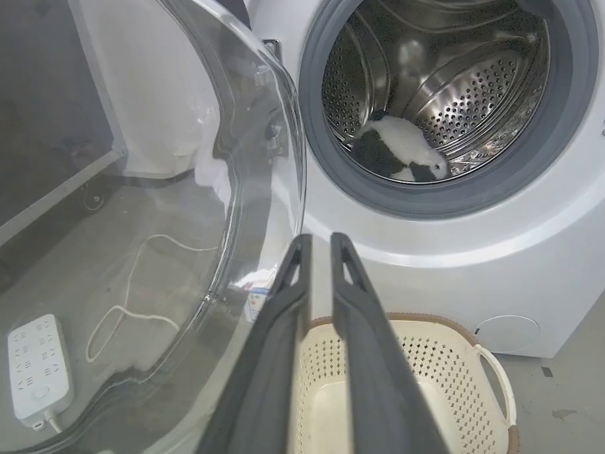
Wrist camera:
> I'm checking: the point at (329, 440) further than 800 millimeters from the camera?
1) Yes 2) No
2)
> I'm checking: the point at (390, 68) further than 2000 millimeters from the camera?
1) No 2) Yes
1)
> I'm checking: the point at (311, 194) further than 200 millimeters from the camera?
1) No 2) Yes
2)
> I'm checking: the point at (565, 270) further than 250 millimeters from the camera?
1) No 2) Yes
2)
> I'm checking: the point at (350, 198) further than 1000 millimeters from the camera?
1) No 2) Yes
1)
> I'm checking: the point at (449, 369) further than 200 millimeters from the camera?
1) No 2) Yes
2)
